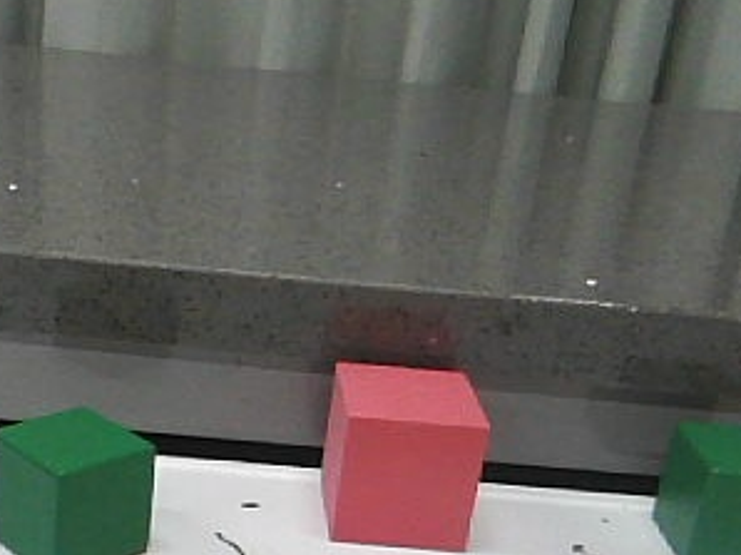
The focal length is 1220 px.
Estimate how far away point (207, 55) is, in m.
1.175
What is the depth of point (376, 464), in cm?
51.2
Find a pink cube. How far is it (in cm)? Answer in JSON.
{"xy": [406, 456], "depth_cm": 51.0}
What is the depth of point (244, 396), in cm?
58.5
